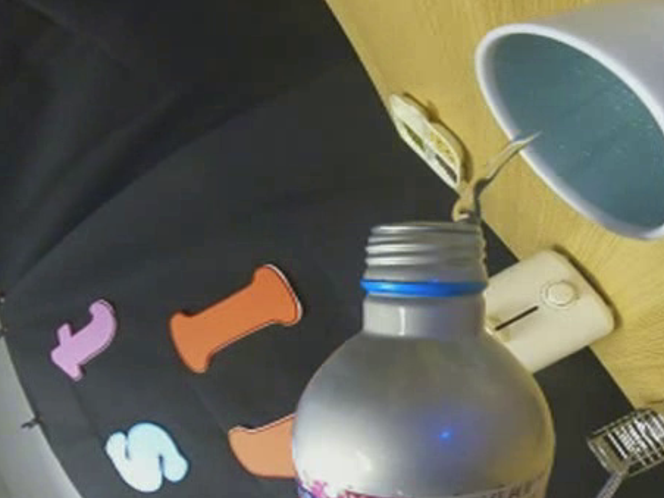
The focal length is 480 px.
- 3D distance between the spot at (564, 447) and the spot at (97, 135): 111 cm
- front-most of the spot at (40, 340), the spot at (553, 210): the spot at (553, 210)
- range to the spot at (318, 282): 86 cm
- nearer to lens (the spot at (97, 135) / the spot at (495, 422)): the spot at (495, 422)
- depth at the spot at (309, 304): 85 cm
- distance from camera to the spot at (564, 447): 69 cm
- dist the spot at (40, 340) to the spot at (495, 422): 121 cm
